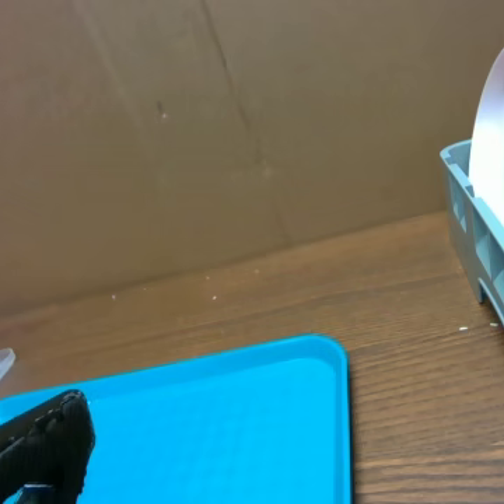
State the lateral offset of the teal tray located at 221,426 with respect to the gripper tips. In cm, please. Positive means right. -7.1
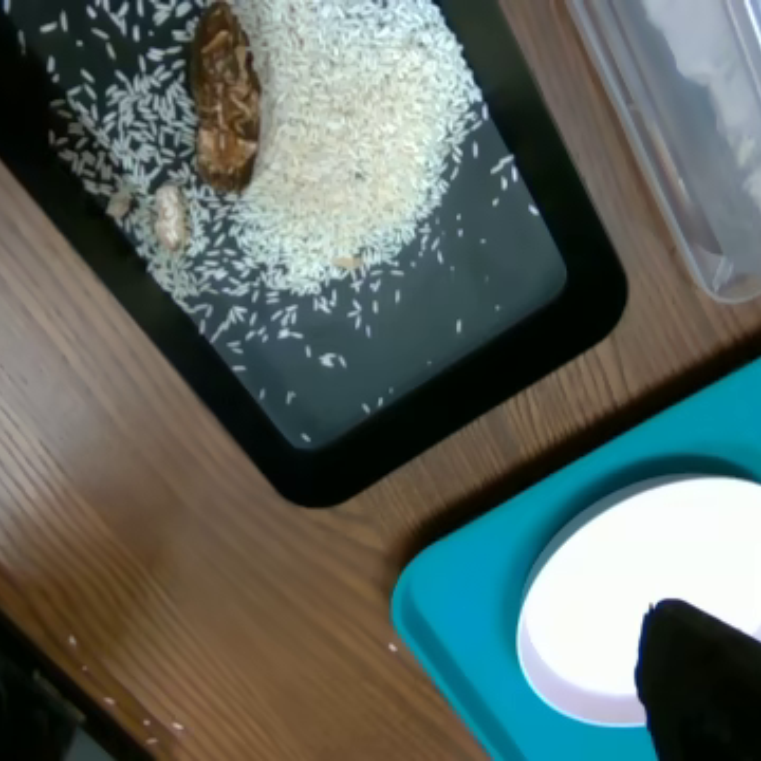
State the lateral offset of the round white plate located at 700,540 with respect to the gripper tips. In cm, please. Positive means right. +22.7
